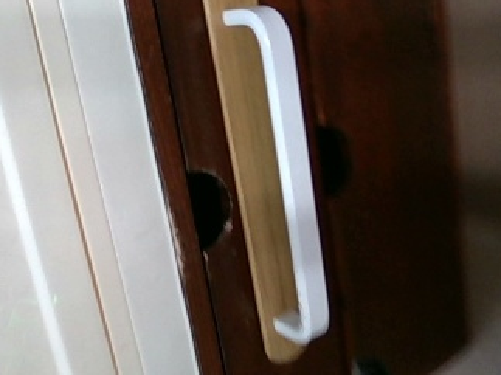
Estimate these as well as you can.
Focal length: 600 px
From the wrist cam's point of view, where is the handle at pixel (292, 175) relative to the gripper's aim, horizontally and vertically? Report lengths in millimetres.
right: 48 / up: 21
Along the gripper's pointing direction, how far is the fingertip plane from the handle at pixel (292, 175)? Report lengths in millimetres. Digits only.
116
